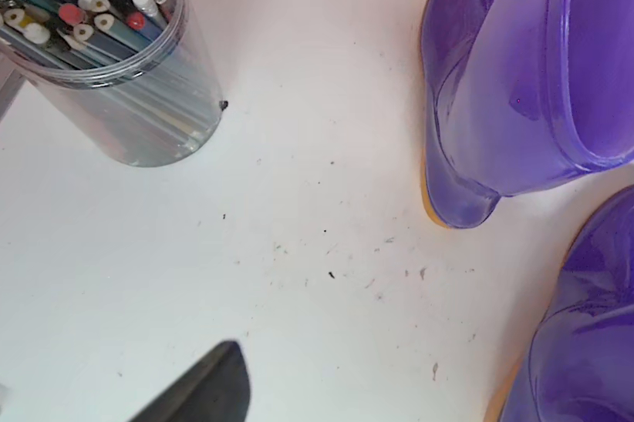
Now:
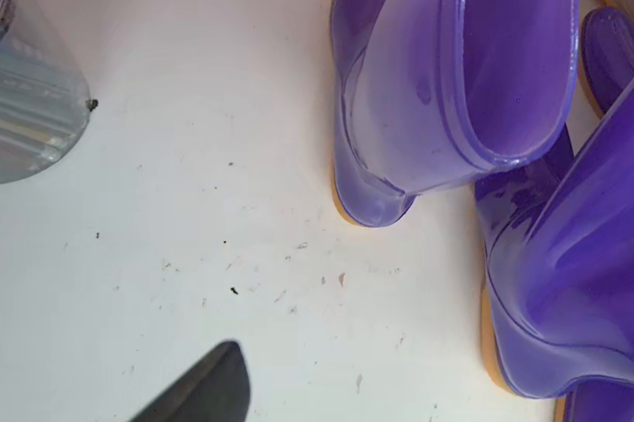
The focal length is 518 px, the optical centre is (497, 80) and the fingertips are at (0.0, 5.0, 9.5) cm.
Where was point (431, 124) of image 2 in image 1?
[533, 129]
